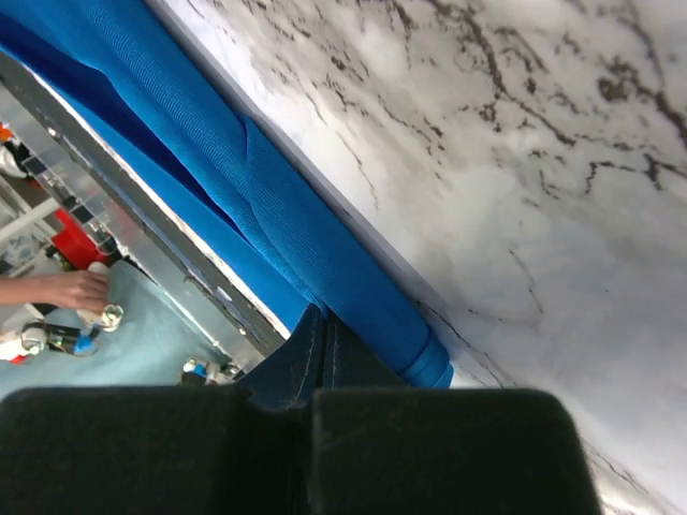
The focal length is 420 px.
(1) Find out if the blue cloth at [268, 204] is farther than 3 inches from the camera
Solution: yes
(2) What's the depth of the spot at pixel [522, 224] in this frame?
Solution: 2.8 inches
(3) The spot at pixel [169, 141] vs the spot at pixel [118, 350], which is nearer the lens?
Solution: the spot at pixel [169, 141]
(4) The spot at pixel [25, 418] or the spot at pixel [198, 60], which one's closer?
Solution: the spot at pixel [25, 418]
